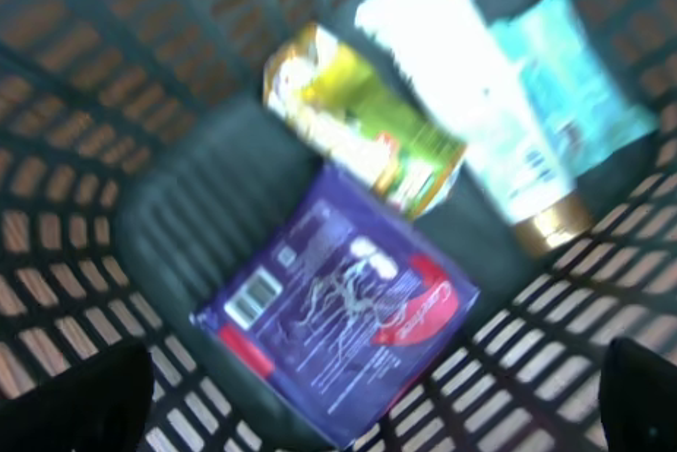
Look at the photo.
Prompt: Would the gripper still be short of the purple packet after advancing 11 in in the direction it points?
(a) No
(b) Yes
Response: (a)

